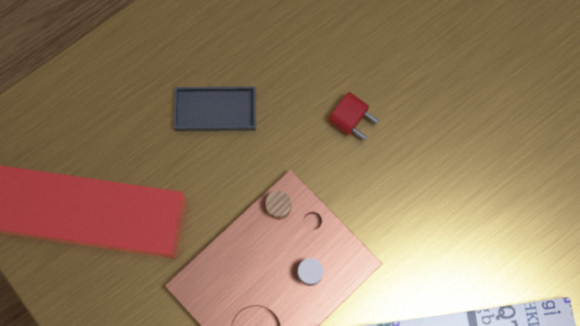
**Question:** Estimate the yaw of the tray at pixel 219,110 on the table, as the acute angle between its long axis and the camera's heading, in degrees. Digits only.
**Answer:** 89

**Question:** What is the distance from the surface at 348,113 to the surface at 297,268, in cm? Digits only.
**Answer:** 15

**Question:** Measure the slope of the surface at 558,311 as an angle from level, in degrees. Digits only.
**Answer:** 0

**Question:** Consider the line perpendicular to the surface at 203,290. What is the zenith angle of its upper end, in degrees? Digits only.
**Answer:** 0

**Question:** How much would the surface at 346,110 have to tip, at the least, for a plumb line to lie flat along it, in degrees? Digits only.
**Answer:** 90

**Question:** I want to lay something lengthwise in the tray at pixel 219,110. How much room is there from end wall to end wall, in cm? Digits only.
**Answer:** 7

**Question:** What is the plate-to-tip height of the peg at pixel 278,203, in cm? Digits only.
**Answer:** 2

